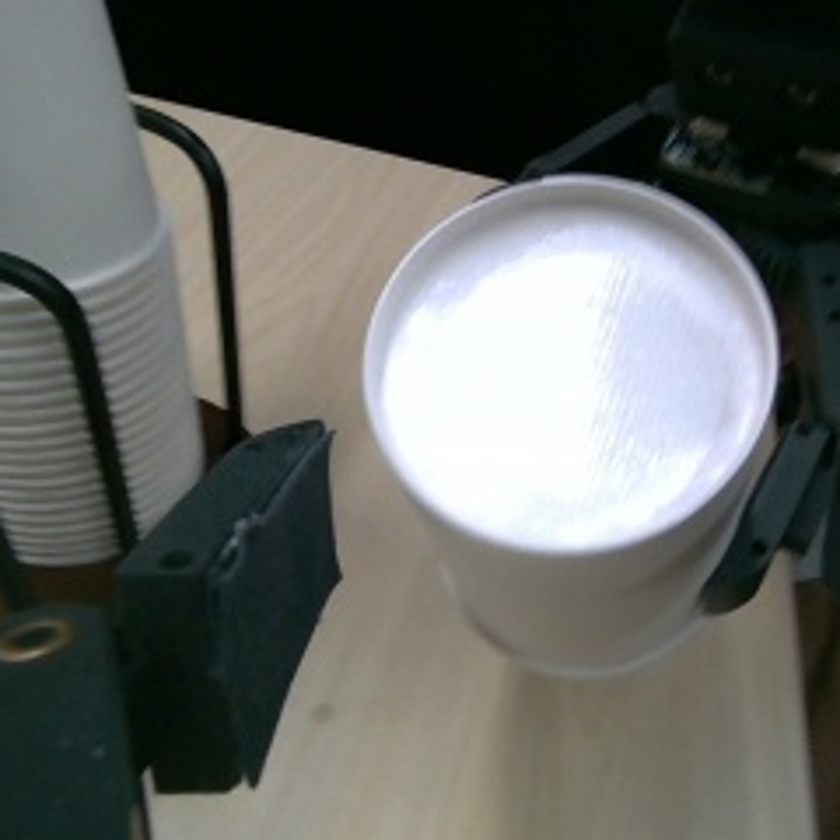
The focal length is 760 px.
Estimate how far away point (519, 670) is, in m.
0.25
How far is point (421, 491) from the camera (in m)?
0.10
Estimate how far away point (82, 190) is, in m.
0.18
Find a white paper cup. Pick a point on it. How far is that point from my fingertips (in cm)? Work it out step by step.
Where the fingertips would meet: pixel (572, 470), depth ~ 11.4 cm
White paper cup: pixel (572, 358), depth ~ 10.3 cm
Ahead = object depth - fingertip depth = 10.3 - 11.4 = -1.1 cm
Right of the fingertips ~ -0.1 cm
Down from the fingertips ~ -1.6 cm
Distance = sqrt(ahead**2 + right**2 + down**2) = sqrt((-1.1)**2 + (-0.1)**2 + (-1.6)**2) = 1.9 cm
